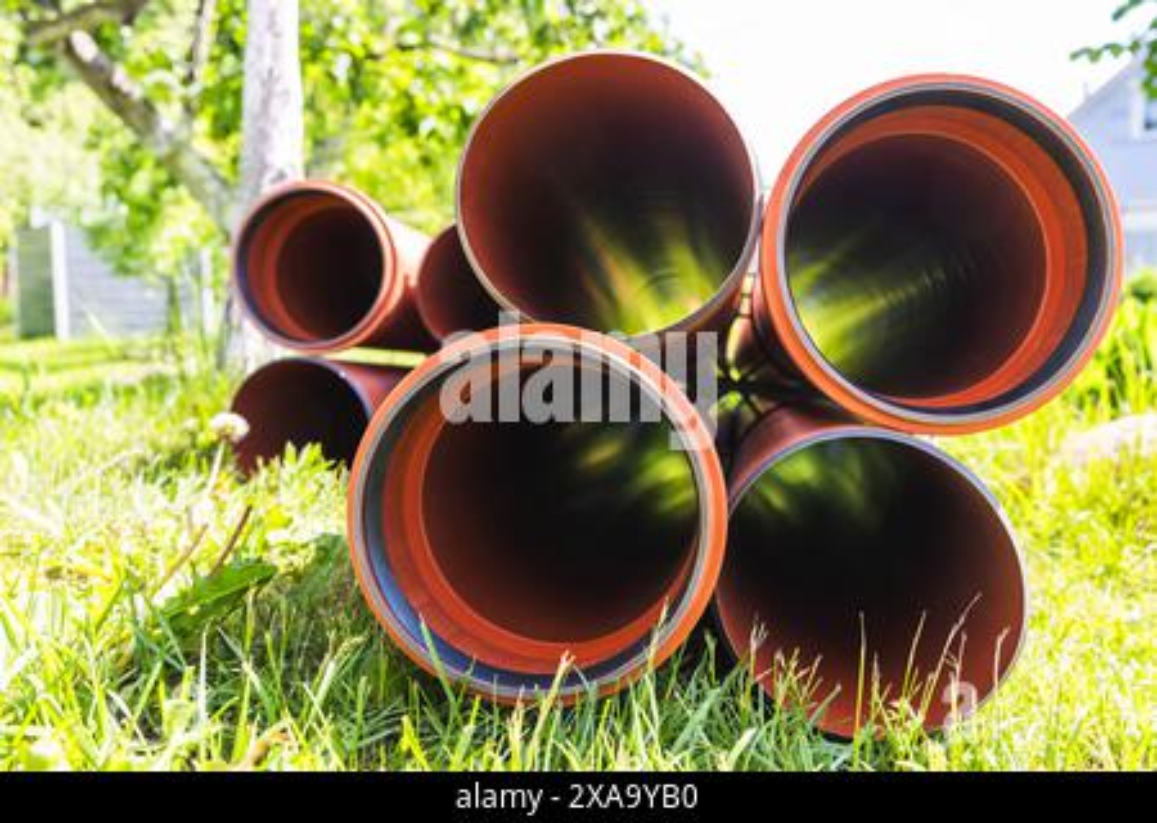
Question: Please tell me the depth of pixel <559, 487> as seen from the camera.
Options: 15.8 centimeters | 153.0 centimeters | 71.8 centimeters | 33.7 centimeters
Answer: 71.8 centimeters

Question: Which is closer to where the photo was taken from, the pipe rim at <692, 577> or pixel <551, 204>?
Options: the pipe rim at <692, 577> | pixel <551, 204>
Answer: the pipe rim at <692, 577>

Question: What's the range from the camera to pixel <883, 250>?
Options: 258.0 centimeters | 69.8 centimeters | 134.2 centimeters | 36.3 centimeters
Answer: 69.8 centimeters

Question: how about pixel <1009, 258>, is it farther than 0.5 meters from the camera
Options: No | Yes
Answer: Yes

